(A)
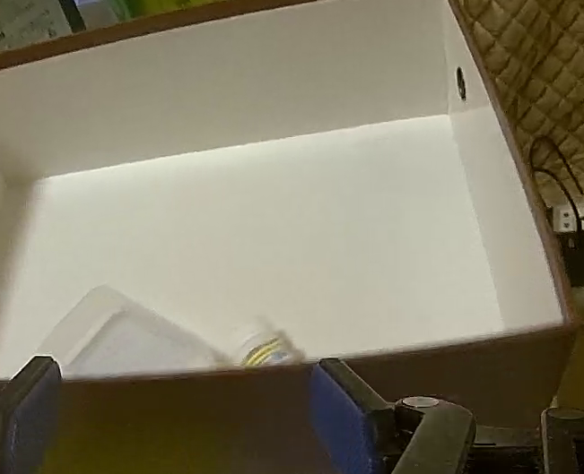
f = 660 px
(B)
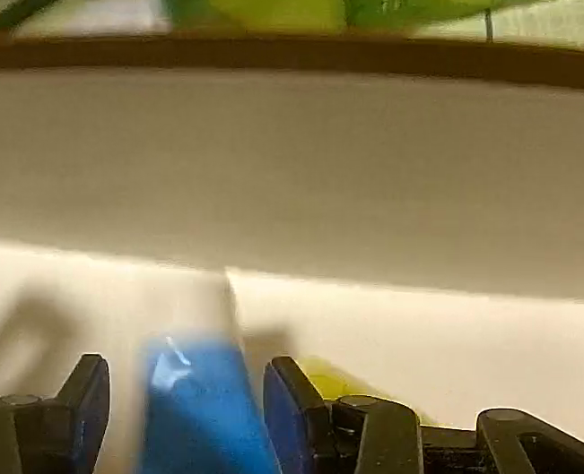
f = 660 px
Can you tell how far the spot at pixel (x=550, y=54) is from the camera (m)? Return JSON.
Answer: {"value_m": 0.140}
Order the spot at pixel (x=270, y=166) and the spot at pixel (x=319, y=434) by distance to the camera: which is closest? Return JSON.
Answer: {"value": "spot at pixel (x=319, y=434)"}
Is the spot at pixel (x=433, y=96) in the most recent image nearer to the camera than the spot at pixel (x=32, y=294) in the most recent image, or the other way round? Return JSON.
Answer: {"value": "spot at pixel (x=433, y=96) in the most recent image"}
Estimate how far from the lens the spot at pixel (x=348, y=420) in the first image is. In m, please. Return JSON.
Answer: {"value_m": 0.110}
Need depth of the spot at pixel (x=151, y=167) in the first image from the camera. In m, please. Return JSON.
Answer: {"value_m": 0.477}
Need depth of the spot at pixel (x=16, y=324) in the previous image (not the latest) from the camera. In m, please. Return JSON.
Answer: {"value_m": 0.408}
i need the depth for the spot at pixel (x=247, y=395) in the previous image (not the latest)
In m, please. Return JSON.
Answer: {"value_m": 0.239}
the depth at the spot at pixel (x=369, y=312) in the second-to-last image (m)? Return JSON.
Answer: {"value_m": 0.374}
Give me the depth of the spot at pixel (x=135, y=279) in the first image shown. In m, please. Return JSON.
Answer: {"value_m": 0.416}
